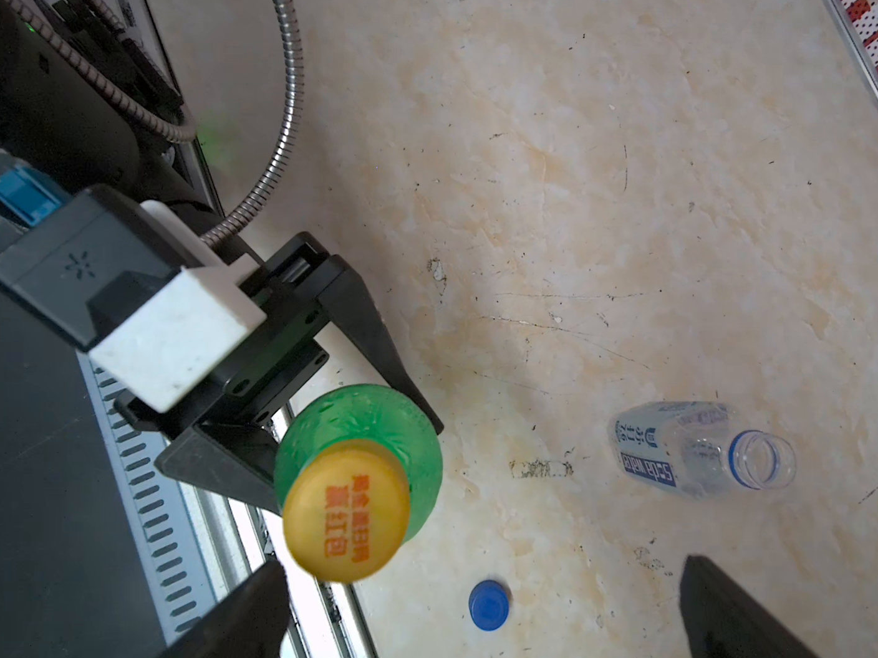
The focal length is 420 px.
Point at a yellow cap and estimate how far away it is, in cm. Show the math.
Position in the image: (347, 506)
Endpoints: (304, 470), (394, 553)
Size in the image = √((394 - 304)² + (553 - 470)²) = 122 px
Real size ≈ 2.8 cm
Distance from the camera = focal length × real size / size in the image = 420 × 2.8 / 122 = 9.6 cm
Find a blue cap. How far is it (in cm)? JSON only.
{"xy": [489, 597], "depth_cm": 34.1}
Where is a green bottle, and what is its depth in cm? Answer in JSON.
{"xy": [360, 448], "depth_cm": 10.0}
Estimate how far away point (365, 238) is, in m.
0.38
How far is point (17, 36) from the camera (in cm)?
12.8
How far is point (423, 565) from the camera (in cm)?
34.6
